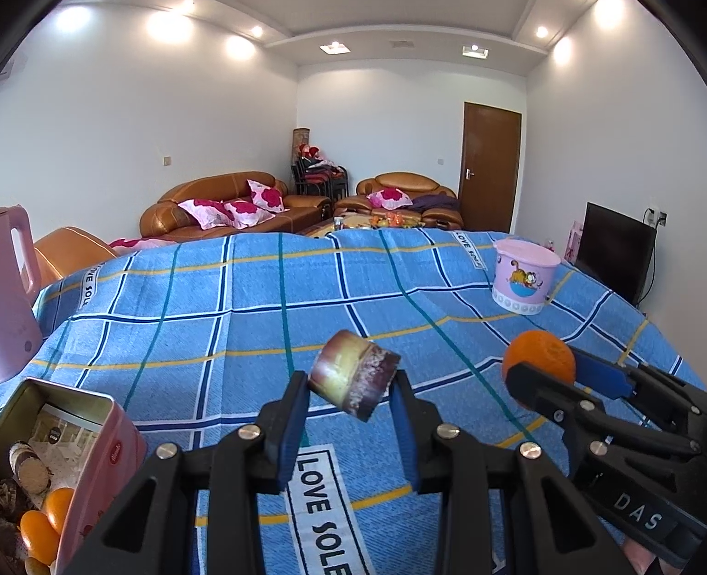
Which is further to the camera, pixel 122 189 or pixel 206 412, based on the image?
pixel 122 189

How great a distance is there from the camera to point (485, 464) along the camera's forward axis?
0.062 metres

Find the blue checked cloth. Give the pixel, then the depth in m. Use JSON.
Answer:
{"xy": [247, 324], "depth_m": 0.287}

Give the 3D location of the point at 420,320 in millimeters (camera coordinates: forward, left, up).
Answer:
(307, -75, -37)

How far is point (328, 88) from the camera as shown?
11.956 feet

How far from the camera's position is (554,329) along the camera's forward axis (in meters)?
0.302

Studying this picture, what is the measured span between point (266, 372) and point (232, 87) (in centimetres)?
361.8

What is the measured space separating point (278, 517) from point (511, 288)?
36.5 centimetres

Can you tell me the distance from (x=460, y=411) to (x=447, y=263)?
0.269m

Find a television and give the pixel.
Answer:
(617, 250)

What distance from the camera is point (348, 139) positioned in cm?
390.7

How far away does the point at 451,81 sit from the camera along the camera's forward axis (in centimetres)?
316.5

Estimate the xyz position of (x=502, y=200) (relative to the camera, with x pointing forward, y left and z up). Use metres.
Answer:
(3.677, -2.232, 1.337)

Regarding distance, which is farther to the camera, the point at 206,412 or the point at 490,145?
the point at 490,145

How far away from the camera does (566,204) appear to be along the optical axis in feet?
7.989

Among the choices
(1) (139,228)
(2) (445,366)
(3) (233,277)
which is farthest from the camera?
(1) (139,228)

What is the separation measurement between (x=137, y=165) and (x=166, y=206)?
0.519 m

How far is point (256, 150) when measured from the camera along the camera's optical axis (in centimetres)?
325.8

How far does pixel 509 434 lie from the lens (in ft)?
0.539
